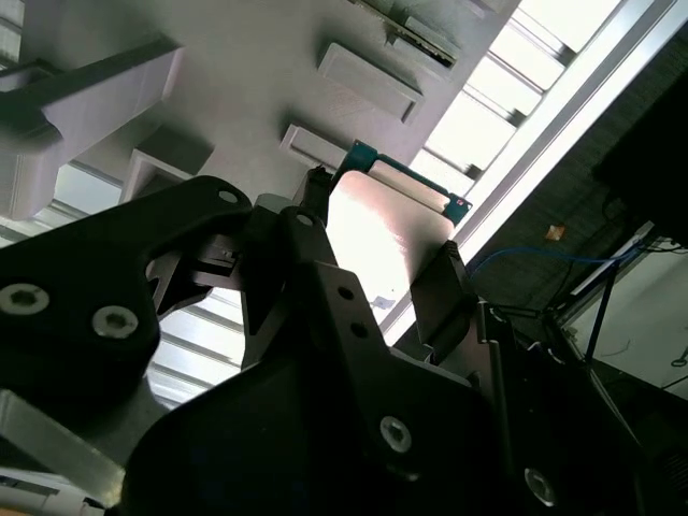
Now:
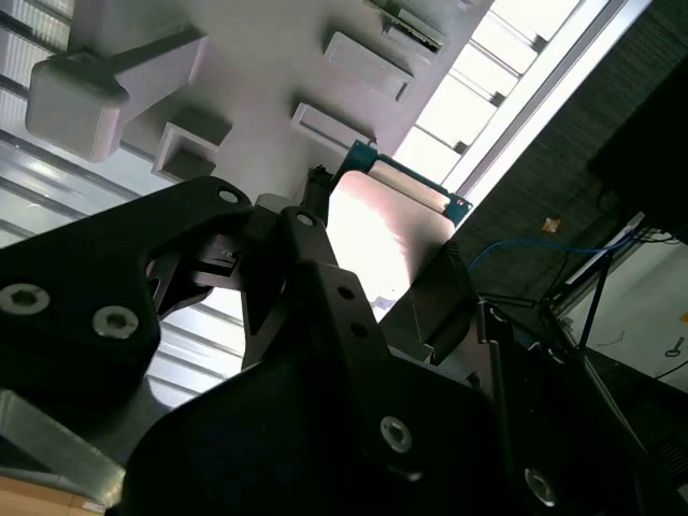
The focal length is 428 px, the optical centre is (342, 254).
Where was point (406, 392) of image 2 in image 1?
on the gripper
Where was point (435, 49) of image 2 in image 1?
[449, 64]
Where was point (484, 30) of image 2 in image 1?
[504, 40]
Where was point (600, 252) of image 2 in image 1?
[607, 262]
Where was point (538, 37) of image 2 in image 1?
[565, 47]
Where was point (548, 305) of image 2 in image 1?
[552, 315]
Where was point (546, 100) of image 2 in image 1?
[573, 120]
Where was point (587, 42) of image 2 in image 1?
[623, 54]
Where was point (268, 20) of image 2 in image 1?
[252, 30]
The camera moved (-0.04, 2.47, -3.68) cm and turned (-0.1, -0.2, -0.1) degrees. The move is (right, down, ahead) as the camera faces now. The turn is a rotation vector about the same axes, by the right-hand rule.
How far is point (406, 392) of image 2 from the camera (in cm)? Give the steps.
In image 1: it moves with the camera, so can't triangulate
Depth by eye ≈ 7.3 cm
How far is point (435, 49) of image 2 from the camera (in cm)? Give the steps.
In image 1: (449, 64)
Lens distortion: small
Corrected for the turn = (449, 64) rotated by (0.1, 0.2, 0.1) degrees = (451, 63)
Shift in x = 451 - 435 = 16 px
Pixels from centre = 451 - 342 = 109 px
Depth = (focal length * move right - pixels from centre * move ahead) / shift = (428 * (-0.04) - 109 * (-3.68)) / 16 = (-17.12 - (-401.12)) / 16 = 384 / 16 = 24.0 cm
